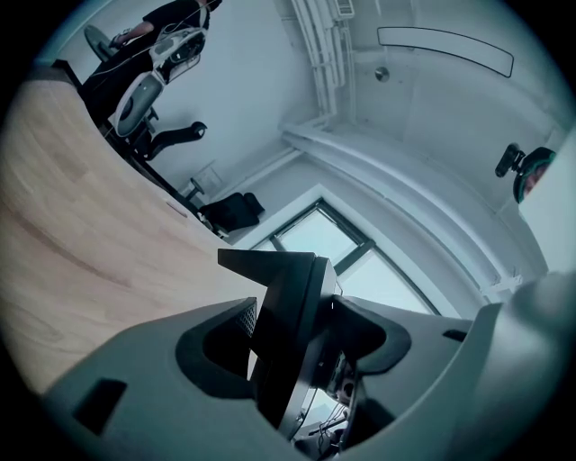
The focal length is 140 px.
Find the depth of the point at (399, 303). Answer in metres. Digits only.
=> 1.114
What's the distance to the point at (310, 118) from the camera position? Answer in metres. Digits only.
=> 2.079
How far away from the viewer does the point at (378, 299) sit? Answer in metres. Digits only.
=> 1.216
How far back from the lens is the point at (170, 219)? Answer in metres. Digits only.
=> 0.399
How much distance lies between the point at (378, 299) and the point at (310, 118), point to point? Answer in metres. Digits only.
=> 2.978
What depth would a depth sensor at the camera report for the point at (388, 134)? Answer in metres. Digits only.
=> 1.667
I'm trying to figure out if the point at (403, 266) or the point at (183, 223) is closer to the camera. Which?
=> point at (183, 223)
How much is the distance from the point at (388, 134) to the point at (399, 303)? Answer in metres. Digits only.
=> 2.439
